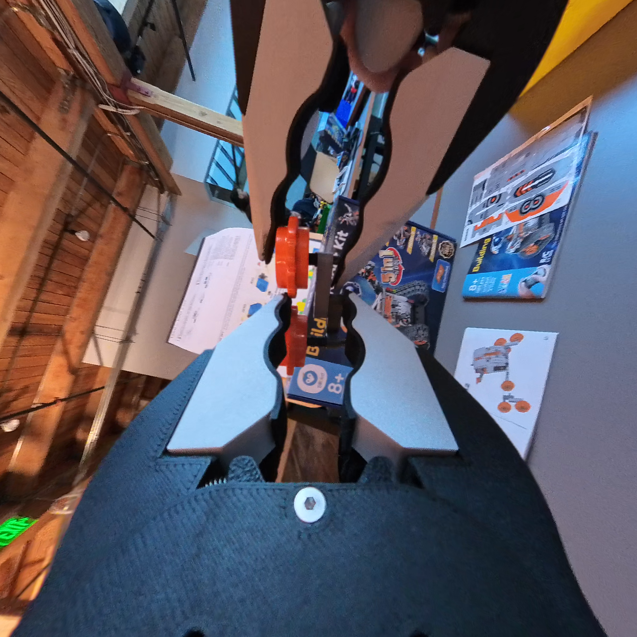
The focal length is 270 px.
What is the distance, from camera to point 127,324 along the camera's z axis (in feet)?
13.07

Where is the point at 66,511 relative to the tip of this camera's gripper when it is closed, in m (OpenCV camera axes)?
(-3.221, 2.482, 3.260)

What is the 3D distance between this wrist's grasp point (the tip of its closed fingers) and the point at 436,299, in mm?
356

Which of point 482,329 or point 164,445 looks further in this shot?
point 482,329

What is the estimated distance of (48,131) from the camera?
2.49 m

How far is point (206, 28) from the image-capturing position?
13.700ft

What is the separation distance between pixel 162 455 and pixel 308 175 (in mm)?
2202

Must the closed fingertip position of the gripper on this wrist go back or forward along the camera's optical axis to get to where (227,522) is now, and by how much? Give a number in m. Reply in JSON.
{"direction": "back", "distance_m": 0.105}

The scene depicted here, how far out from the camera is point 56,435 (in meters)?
3.96

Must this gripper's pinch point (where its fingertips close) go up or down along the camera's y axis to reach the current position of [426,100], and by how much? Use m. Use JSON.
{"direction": "up", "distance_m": 0.060}

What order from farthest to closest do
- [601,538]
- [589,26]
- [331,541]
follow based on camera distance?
1. [589,26]
2. [601,538]
3. [331,541]

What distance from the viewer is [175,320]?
65.9 cm

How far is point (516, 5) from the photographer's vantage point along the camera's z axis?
0.248ft

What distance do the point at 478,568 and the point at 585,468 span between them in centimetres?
27.7

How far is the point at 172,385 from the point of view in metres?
0.08

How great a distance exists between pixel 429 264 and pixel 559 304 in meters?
0.20

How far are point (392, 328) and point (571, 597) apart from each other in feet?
0.24

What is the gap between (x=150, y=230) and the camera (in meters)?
4.34

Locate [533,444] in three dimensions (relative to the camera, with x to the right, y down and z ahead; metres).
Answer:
(0.212, 0.124, 0.263)

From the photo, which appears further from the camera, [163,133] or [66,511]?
[163,133]

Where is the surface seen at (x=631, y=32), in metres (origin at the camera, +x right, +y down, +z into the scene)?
(0.323, -0.295, 0.276)

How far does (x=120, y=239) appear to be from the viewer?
3739 millimetres

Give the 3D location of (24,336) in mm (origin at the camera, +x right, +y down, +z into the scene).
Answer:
(-3233, 199, 2941)

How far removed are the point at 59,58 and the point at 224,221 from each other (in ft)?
8.00

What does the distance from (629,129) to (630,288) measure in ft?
0.53

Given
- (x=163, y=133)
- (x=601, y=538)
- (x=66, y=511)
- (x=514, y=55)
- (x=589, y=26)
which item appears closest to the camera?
(x=514, y=55)
